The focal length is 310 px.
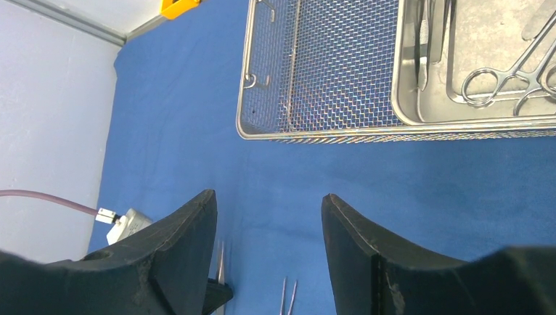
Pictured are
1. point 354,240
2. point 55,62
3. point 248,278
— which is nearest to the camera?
point 354,240

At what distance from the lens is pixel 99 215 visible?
36.4 cm

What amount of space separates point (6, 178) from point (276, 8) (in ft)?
2.409

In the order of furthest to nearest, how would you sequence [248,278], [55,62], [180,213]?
[55,62], [248,278], [180,213]

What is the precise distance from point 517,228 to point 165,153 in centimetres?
54.3

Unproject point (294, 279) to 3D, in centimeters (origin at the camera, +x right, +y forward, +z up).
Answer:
(1.9, 36.0, -14.0)

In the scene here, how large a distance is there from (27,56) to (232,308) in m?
0.765

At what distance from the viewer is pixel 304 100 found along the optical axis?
1.284ft

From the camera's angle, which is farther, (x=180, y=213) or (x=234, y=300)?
(x=234, y=300)

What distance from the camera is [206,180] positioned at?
50.0cm

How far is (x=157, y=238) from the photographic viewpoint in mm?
88

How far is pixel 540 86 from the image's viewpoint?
0.776ft

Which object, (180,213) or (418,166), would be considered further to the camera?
(418,166)

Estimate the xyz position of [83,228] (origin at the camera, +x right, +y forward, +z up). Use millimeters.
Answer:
(-524, 827, -190)

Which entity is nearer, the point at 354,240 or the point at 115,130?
the point at 354,240

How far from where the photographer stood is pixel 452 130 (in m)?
0.219

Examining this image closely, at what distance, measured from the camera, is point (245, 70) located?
0.372m

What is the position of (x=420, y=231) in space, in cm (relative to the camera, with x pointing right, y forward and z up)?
(12.7, 27.8, -6.6)

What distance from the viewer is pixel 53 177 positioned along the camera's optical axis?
776 millimetres

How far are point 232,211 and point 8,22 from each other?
28.43 inches

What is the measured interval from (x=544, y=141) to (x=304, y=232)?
0.764 ft

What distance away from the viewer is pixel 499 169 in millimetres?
248

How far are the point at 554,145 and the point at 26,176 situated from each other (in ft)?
3.119
